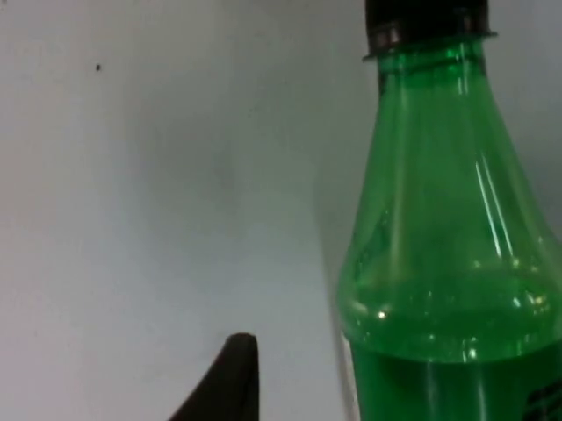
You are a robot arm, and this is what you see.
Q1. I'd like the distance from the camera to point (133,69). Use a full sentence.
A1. Point (133,69) is at a depth of 0.18 meters.

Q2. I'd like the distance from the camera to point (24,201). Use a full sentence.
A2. Point (24,201) is at a depth of 0.19 meters.

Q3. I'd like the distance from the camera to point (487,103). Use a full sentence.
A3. Point (487,103) is at a depth of 0.16 meters.

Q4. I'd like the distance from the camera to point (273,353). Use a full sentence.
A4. Point (273,353) is at a depth of 0.19 meters.

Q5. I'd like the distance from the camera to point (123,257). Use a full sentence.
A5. Point (123,257) is at a depth of 0.19 meters.

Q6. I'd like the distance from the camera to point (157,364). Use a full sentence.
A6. Point (157,364) is at a depth of 0.20 meters.

